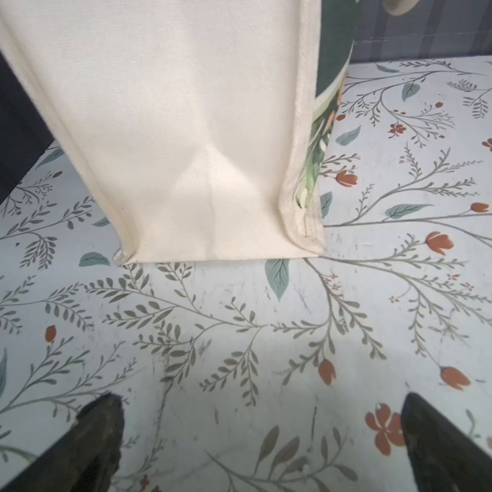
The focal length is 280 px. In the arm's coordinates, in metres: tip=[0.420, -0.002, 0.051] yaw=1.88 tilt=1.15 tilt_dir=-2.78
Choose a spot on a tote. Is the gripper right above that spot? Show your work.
Tote: pixel (183, 96)
Spot straight below the gripper: (267, 431)
Offset right in the image ≈ -0.023 m
Offset up in the image ≈ 0.095 m
Image right, in the arm's axes = (cos(yaw), sin(yaw)) = (cos(1.88), sin(1.88)) = (-0.304, 0.953)
Image up, in the arm's axes = (-sin(yaw), cos(yaw)) = (-0.953, -0.304)
Move = offset right * image right + offset up * image up = -0.023 * (-0.304, 0.953) + 0.095 * (-0.953, -0.304) = (-0.084, -0.051) m
New position = tip + move = (0.420, -0.002) + (-0.084, -0.051) = (0.336, -0.053) m
Length of the move = sqrt((-0.084)^2 + (-0.051)^2) = 0.098 m
Lined up (within 0.02 m)? 0.098 >= 0.02, so no
